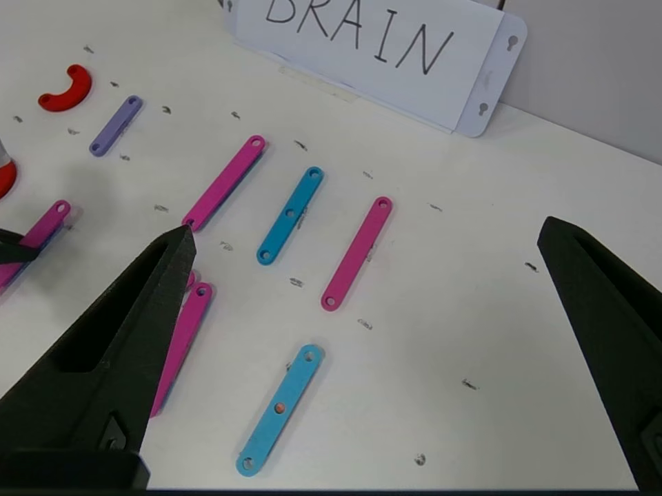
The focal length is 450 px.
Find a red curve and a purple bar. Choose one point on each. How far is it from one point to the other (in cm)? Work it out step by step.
Red curve: pixel (78, 90), depth ≈ 54.1 cm
Purple bar: pixel (115, 125), depth ≈ 51.5 cm
Offset across the image ≈ 7.7 cm
Depth offset = 54.1 − 51.5 = 2.6 cm
Straight-line distance = √(offset across the image² + depth offset²) = √(7.7² + 2.6²) = 8.1 cm
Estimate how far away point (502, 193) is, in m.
0.45
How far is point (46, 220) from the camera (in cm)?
47.0
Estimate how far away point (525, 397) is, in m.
0.38
